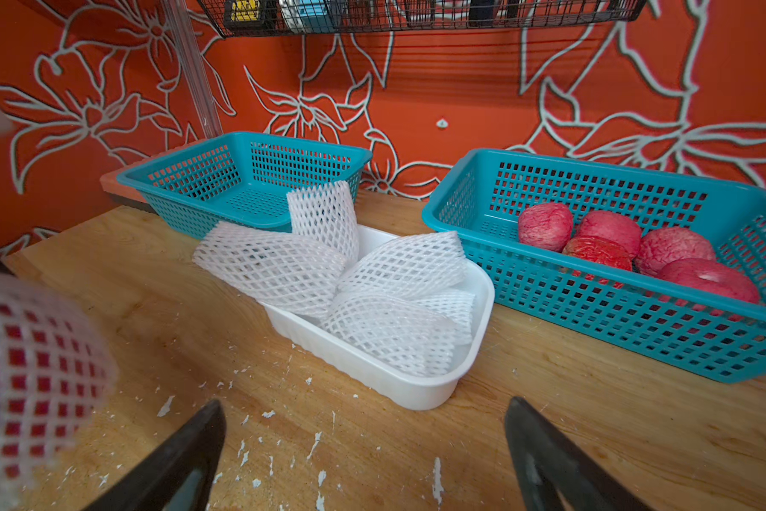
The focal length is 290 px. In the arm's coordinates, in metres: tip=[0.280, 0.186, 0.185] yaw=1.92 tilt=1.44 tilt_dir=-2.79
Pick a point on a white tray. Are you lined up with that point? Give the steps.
White tray: pixel (356, 368)
Where the gripper would land if it went straight down: below the picture
Error right in the picture ≈ -0.014 m
Error up in the picture ≈ 0.110 m
Picture right, in the arm's axes = (cos(yaw), sin(yaw)) = (cos(1.92), sin(1.92)) = (-0.342, 0.940)
Picture up, in the arm's axes = (-sin(yaw), cos(yaw)) = (-0.940, -0.342)
Move = error right · picture right + error up · picture up = -0.014 · (-0.342, 0.940) + 0.110 · (-0.940, -0.342) = (-0.099, -0.051) m
Goal = tip + move = (0.280, 0.186) + (-0.099, -0.051) = (0.181, 0.135) m
Length of the move = √((-0.099)² + (-0.051)²) = 0.111 m
Lined up (within 0.02 m)? 0.111 ≥ 0.02, so no
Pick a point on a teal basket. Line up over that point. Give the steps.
Teal basket: pixel (631, 329)
Where the gripper would land if it went straight down: below the picture
Error right in the picture ≈ 0.256 m
Error up in the picture ≈ 0.145 m
Picture right, in the arm's axes = (cos(yaw), sin(yaw)) = (cos(1.92), sin(1.92)) = (-0.342, 0.940)
Picture up, in the arm's axes = (-sin(yaw), cos(yaw)) = (-0.940, -0.342)
Move = error right · picture right + error up · picture up = 0.256 · (-0.342, 0.940) + 0.145 · (-0.940, -0.342) = (-0.224, 0.191) m
Goal = tip + move = (0.280, 0.186) + (-0.224, 0.191) = (0.056, 0.377) m
Length of the move = √((-0.224)² + 0.191²) = 0.294 m
Lined up to begin with (within 0.02 m)? 0.294 ≥ 0.02, so no
